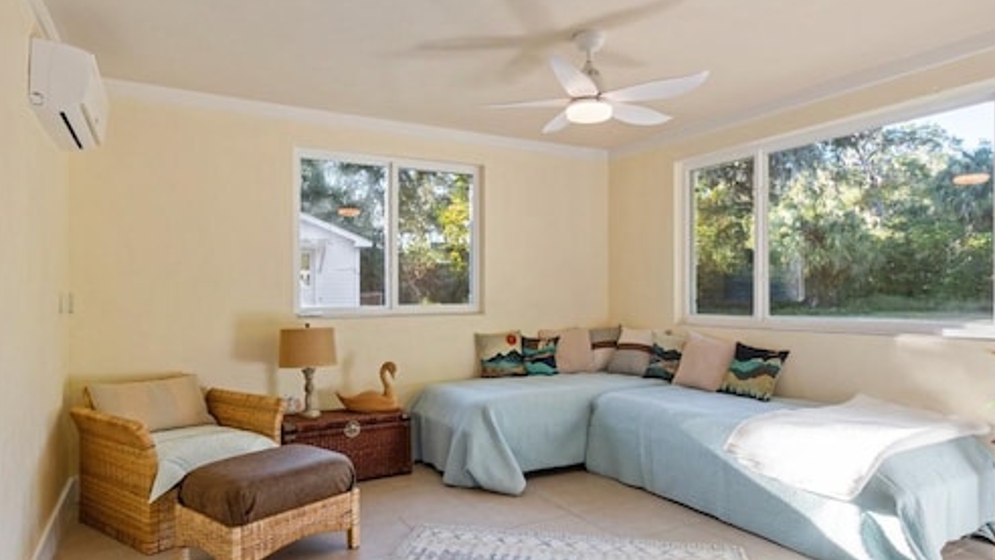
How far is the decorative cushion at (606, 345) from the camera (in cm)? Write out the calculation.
Opposite edges: (604, 326), (604, 370)
True span ≈ 36.2 cm
Span in pixels = 370 - 326 = 44 px
Focal length ≈ 620 px
Depth = focal length × true span / span in pixels = 620 × 36.2 / 44 = 510.1 cm
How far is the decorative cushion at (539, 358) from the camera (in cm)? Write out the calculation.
Opposite edges: (539, 336), (539, 375)
True span ≈ 30.7 cm
Span in pixels = 375 - 336 = 39 px
Depth = focal length × true span / span in pixels = 620 × 30.7 / 39 = 488.1 cm
